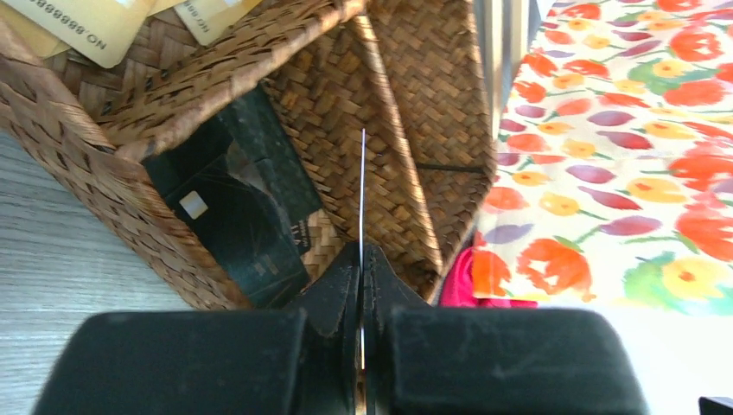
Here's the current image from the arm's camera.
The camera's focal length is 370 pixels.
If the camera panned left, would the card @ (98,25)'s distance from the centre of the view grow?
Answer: No.
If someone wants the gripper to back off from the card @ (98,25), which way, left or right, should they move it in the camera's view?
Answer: Right.
